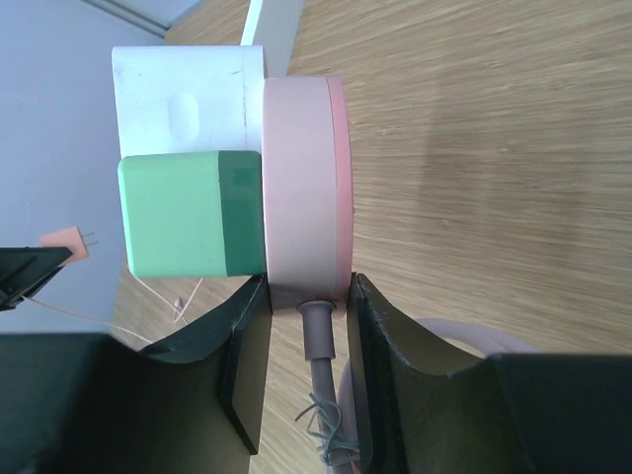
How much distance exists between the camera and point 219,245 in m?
0.12

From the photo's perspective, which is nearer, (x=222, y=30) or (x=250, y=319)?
(x=250, y=319)

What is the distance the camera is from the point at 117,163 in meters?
0.84

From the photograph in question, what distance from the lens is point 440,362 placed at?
0.210 ft

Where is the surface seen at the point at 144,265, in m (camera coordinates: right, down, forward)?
(-0.055, 0.009, 0.122)

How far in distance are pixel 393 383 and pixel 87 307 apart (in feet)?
3.11

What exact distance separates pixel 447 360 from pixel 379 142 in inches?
10.74

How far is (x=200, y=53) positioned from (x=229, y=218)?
0.07m

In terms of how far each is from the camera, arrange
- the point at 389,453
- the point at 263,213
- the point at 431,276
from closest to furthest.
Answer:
the point at 389,453, the point at 263,213, the point at 431,276

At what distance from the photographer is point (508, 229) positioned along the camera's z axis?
231 mm

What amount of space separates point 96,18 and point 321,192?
0.90m

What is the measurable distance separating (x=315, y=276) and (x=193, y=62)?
3.55 inches

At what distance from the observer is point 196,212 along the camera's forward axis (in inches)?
4.75

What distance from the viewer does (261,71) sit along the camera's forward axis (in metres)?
0.14

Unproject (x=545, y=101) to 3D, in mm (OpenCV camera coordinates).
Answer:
(134, -79, 225)

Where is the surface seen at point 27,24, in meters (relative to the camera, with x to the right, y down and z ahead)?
(-0.535, -0.391, 0.707)

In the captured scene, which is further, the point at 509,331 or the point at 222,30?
the point at 222,30

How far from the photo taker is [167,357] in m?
0.07

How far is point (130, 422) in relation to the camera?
0.138 feet

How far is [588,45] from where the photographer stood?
0.21 metres

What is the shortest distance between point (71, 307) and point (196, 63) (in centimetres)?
87.1

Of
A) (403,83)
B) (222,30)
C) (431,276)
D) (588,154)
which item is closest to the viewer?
(588,154)

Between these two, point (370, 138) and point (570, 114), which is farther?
point (370, 138)
